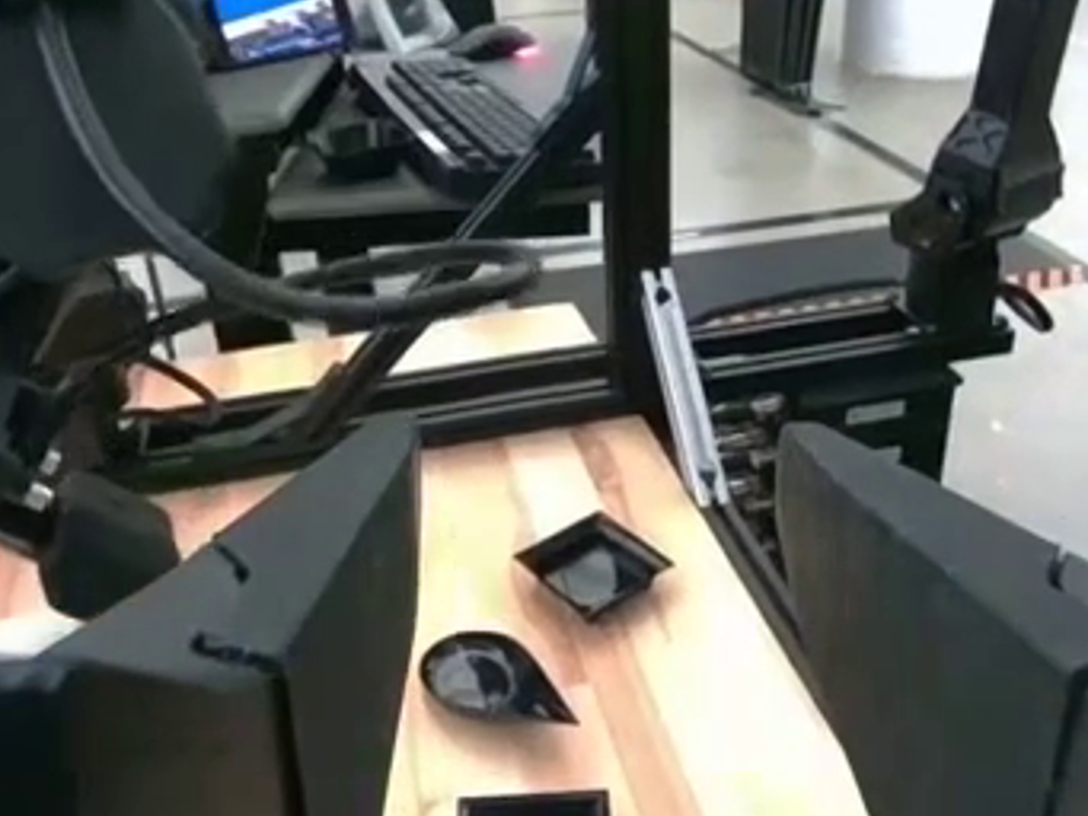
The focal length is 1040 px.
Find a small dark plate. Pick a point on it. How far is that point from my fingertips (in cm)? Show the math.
Where the fingertips would meet: at (612, 465), depth ≈ 11.0 cm
Small dark plate: at (595, 562), depth ≈ 56.3 cm
Forward = object depth - fingertip depth = 56.3 - 11.0 = 45.3 cm
Right of the fingertips ≈ 3.3 cm
Down from the fingertips ≈ 13.3 cm
Straight-line distance = √(forward² + right² + down²) = √(45.3² + 3.3² + 13.3²) = 47.3 cm
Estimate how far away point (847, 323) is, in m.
0.775
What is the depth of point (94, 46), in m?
0.218
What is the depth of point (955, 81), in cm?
413.8
